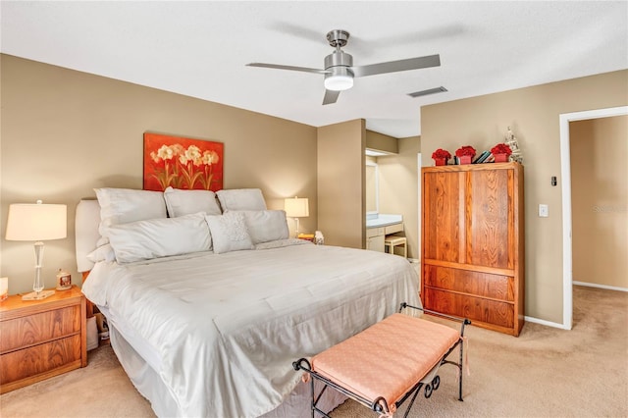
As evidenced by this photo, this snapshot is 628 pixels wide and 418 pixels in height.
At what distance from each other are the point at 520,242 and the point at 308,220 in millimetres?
2838

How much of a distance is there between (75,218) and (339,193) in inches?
129

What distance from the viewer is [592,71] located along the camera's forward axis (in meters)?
2.89

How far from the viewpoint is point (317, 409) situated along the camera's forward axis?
158cm

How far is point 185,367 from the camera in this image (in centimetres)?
134

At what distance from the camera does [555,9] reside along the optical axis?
6.32 feet

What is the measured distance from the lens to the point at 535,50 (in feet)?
8.13

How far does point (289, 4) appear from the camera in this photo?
188cm

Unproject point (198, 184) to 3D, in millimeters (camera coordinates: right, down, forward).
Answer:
(-1340, -279, 3693)

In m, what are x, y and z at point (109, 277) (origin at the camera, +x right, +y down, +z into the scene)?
(-1.46, 0.49, 2.27)

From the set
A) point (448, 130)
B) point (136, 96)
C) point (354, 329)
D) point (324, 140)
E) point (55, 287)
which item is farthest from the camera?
point (324, 140)

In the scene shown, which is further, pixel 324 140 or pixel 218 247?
pixel 324 140

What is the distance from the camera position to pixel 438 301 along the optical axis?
346cm

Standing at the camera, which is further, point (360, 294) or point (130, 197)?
point (130, 197)

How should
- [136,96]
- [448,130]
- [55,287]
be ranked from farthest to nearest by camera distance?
[448,130], [136,96], [55,287]

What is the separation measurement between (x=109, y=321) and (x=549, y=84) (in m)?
4.54

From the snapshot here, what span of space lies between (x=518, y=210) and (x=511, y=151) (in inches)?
24.1

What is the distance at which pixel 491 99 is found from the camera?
139 inches

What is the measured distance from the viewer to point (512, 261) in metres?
2.99

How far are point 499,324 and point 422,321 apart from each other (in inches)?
60.7

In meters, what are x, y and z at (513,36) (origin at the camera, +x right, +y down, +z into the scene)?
(1.42, -1.23, 2.26)

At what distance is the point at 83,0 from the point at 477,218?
3.51 metres

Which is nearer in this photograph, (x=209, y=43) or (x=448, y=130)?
(x=209, y=43)
